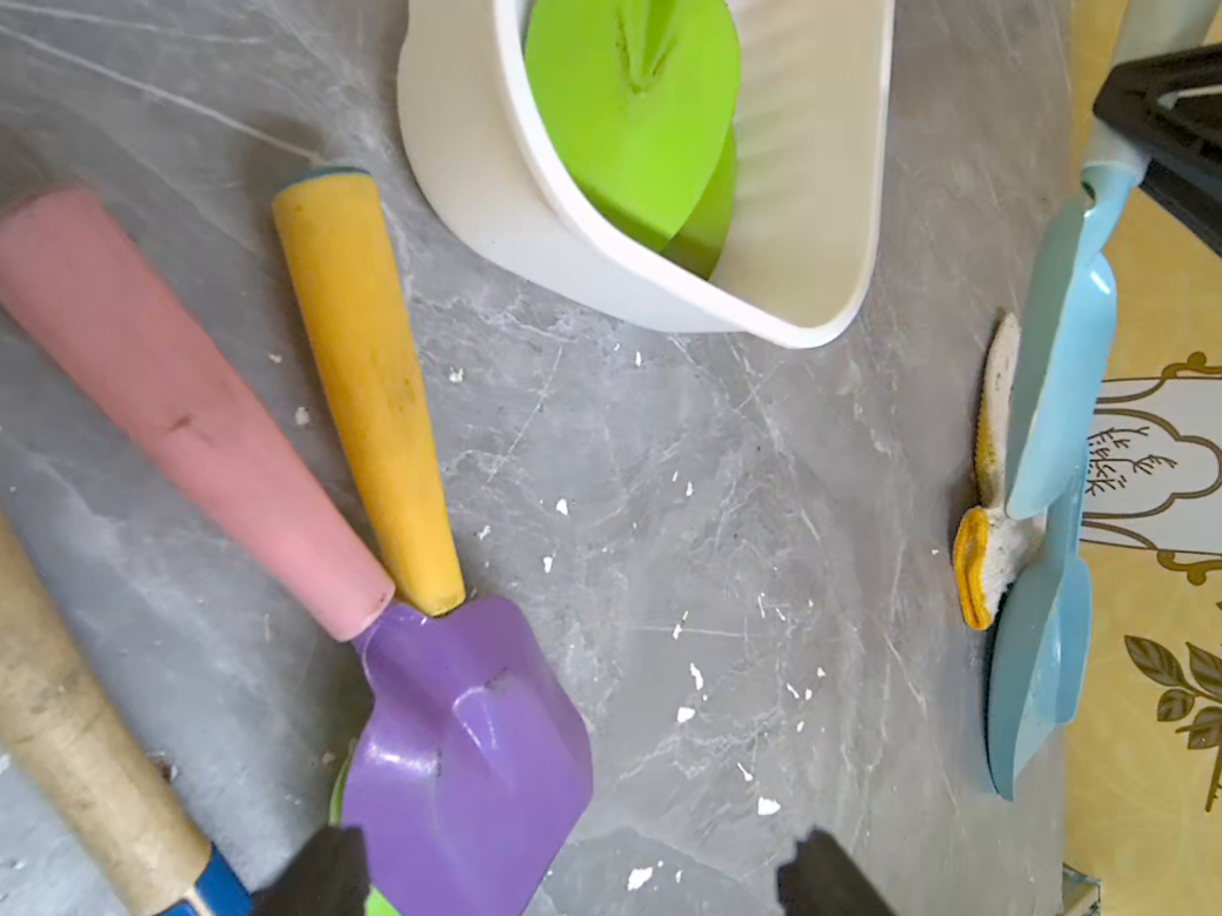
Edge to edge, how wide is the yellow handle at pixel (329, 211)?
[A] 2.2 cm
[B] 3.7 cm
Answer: A
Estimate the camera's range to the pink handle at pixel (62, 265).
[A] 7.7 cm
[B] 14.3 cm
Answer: B
